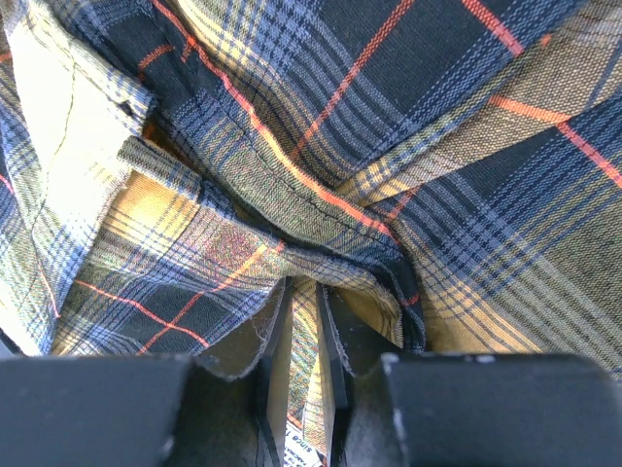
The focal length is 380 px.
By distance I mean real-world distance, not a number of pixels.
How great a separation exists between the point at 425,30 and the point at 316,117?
1.24 inches

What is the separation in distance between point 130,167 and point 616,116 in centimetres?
11.6

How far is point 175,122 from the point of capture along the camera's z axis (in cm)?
10.6

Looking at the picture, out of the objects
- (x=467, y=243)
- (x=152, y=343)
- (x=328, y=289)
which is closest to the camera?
(x=467, y=243)

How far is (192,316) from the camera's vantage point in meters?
0.157

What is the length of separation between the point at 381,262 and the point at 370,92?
0.045 meters

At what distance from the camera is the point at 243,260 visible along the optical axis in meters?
0.129

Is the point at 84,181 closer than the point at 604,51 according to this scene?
No

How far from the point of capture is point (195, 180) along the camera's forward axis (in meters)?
0.111

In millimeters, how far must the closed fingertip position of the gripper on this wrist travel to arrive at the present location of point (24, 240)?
126

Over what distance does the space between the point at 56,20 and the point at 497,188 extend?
0.404 ft

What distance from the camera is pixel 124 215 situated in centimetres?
12.4

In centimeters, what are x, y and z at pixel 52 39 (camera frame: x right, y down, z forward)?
(-7.1, -5.4, 10.4)

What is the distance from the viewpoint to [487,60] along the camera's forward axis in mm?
78

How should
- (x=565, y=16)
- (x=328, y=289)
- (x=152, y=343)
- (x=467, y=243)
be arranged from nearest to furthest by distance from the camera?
(x=565, y=16) < (x=467, y=243) < (x=328, y=289) < (x=152, y=343)

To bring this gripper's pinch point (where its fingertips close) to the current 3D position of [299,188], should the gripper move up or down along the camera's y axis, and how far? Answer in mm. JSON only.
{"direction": "up", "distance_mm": 33}

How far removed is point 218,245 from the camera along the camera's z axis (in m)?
0.128

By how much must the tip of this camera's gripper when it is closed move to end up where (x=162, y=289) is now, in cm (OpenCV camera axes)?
(-5.7, 0.1, 0.3)

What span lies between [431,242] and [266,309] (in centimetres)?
4.9

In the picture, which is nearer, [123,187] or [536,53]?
[536,53]

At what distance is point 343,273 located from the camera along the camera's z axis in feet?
0.362

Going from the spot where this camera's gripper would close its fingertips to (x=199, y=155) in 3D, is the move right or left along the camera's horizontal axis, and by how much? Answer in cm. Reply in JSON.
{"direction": "left", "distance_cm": 3.0}

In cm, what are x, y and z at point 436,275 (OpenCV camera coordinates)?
(3.5, 1.1, 10.5)

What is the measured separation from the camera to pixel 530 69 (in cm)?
7.9

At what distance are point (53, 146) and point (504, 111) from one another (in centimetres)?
12.9

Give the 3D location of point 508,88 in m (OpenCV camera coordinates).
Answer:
(0.043, -0.031, 0.081)

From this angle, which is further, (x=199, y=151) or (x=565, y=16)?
(x=199, y=151)
